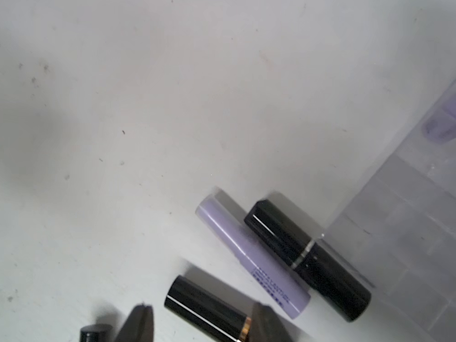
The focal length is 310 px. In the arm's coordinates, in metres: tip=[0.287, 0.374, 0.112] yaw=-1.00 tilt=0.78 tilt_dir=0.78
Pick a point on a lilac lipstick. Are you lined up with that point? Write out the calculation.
Lilac lipstick: at (253, 263)
Where the gripper would land, going straight down: (232, 284)
Offset right in the picture ≈ 0.014 m
Offset up in the picture ≈ 0.012 m
Picture right, in the arm's axes = (cos(yaw), sin(yaw)) = (cos(-1.00), sin(-1.00)) = (0.540, -0.841)
Picture up, in the arm's axes = (-sin(yaw), cos(yaw)) = (0.841, 0.540)
Move = offset right · picture right + offset up · picture up = 0.014 · (0.540, -0.841) + 0.012 · (0.841, 0.540) = (0.018, -0.005) m
Target = tip + move = (0.287, 0.374) + (0.018, -0.005) = (0.305, 0.369) m
Length of the move = √(0.018² + (-0.005)²) = 0.019 m
Lined up (within 0.02 m)? 0.019 < 0.02, so yes
